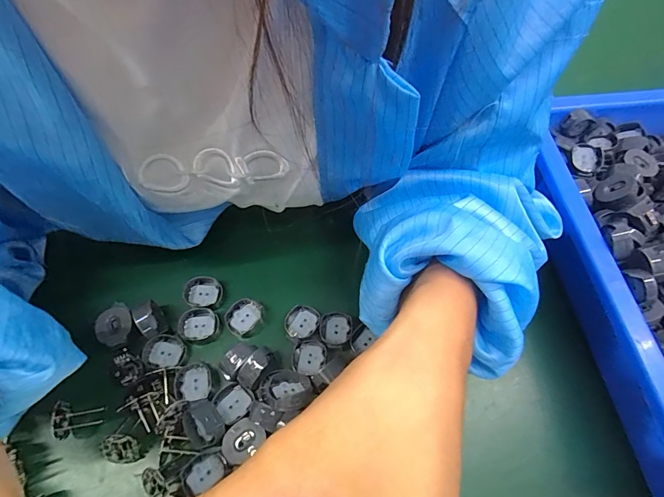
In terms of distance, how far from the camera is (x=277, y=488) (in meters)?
0.114

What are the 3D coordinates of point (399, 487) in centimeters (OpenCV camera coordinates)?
(1.9, 6.5, 10.4)

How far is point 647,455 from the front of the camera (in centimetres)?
23.5

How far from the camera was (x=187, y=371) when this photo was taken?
28.9 centimetres

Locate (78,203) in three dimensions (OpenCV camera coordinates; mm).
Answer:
(-150, -27, 249)

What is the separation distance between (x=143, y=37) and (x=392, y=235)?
5.20 inches

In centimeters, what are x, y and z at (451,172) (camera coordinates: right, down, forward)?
(7.4, -4.7, 23.0)

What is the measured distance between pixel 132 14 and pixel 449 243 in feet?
0.506

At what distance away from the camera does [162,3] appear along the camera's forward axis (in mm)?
153

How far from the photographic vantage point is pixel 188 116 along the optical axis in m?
0.204

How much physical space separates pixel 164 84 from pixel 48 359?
0.467 ft

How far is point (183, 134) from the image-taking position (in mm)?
215

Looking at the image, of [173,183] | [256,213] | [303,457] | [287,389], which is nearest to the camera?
[303,457]

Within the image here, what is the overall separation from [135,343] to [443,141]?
25.7 centimetres

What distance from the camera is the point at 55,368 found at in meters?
0.202

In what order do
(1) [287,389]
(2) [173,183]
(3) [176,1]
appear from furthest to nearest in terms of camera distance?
(1) [287,389] → (2) [173,183] → (3) [176,1]

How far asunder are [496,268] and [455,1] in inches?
4.46

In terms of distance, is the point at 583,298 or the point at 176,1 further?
the point at 583,298

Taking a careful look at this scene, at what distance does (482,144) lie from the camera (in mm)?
216

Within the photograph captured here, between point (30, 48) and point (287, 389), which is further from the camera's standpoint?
point (287, 389)

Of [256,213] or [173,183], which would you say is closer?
[173,183]

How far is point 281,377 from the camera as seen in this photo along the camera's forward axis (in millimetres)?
275

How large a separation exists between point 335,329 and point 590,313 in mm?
188
